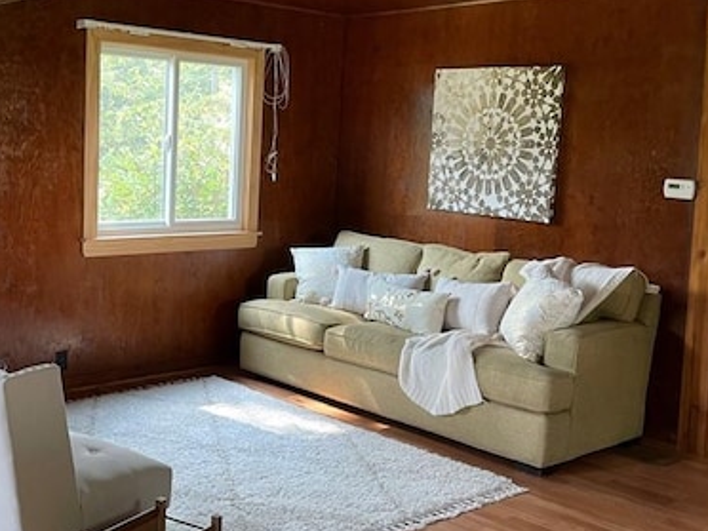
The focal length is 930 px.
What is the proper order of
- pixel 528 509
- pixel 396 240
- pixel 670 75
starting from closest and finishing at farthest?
1. pixel 528 509
2. pixel 670 75
3. pixel 396 240

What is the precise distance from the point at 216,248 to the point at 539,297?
228 cm

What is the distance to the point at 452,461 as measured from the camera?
4.57 metres

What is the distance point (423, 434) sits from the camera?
16.3 feet

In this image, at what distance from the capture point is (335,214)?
6.79 m

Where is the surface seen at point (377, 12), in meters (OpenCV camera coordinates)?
(0.16, -1.72, 6.35)

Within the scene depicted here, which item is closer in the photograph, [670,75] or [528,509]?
[528,509]

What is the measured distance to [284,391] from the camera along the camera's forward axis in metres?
5.69

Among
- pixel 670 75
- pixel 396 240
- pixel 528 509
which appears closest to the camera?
pixel 528 509

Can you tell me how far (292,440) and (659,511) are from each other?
1700 mm

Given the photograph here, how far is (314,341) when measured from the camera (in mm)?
5427

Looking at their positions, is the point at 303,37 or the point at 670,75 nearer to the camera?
the point at 670,75

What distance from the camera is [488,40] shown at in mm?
5789

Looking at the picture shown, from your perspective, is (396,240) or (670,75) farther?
(396,240)

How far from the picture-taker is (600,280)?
490 cm

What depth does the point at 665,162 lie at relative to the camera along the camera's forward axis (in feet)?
16.5

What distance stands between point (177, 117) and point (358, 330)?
1791mm

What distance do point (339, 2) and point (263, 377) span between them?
2447 millimetres

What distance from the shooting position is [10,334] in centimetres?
507

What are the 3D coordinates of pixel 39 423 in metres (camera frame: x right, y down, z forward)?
(-0.86, 0.43, 2.50)

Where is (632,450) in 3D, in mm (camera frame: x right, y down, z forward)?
(1415, 941, 4975)

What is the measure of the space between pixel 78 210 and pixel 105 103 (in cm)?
66

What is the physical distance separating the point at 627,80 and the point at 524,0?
83 centimetres
